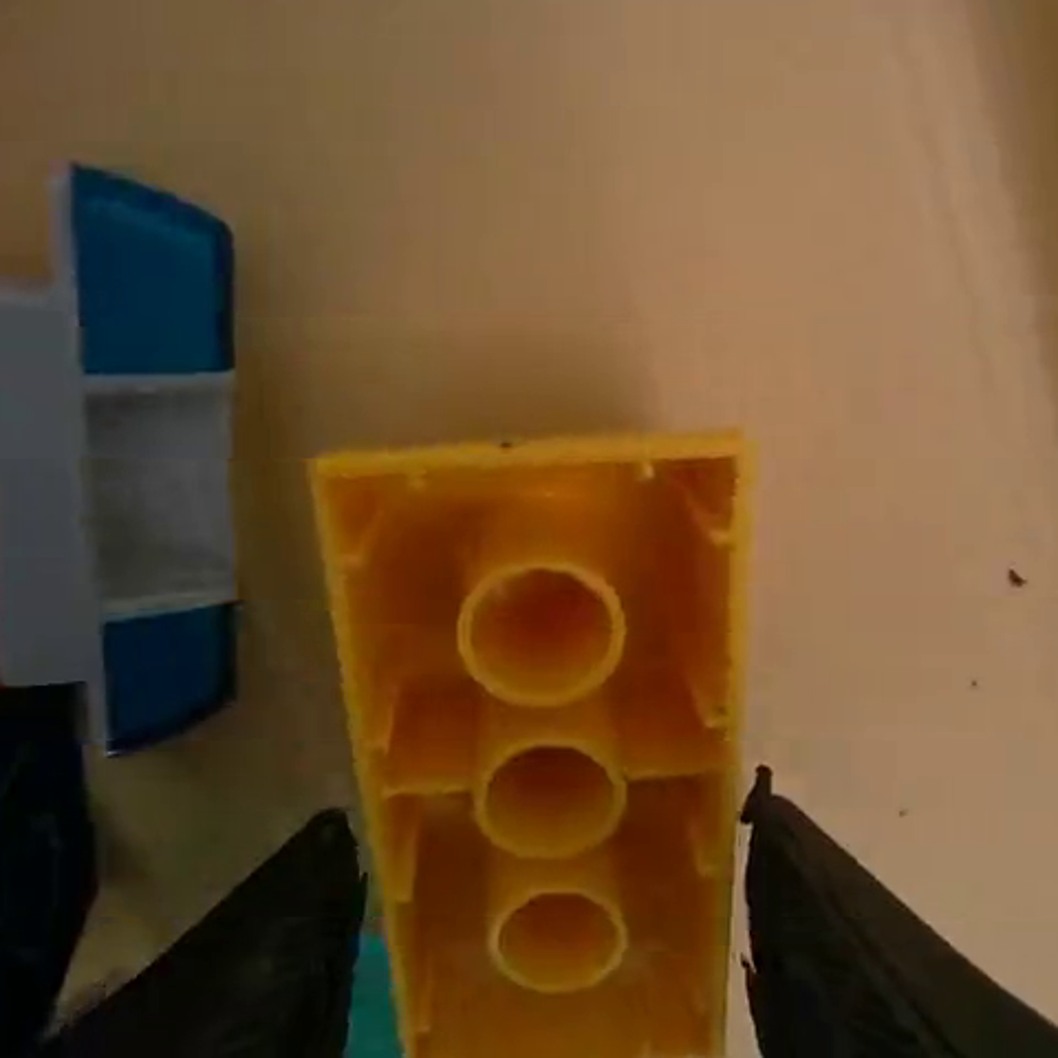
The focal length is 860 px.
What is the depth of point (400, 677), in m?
0.081
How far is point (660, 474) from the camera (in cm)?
7.6
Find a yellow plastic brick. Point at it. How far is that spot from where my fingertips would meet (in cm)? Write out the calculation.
Where the fingertips would meet: pixel (552, 849), depth ≈ 9.5 cm
Yellow plastic brick: pixel (552, 741), depth ≈ 7.5 cm
Ahead = object depth - fingertip depth = 7.5 - 9.5 = -2.0 cm
Right of the fingertips ≈ 0.0 cm
Down from the fingertips ≈ -1.7 cm
Distance = √(ahead² + right² + down²) = √((-2.0)² + 0.0² + (-1.7)²) = 2.6 cm
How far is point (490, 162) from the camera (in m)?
0.079
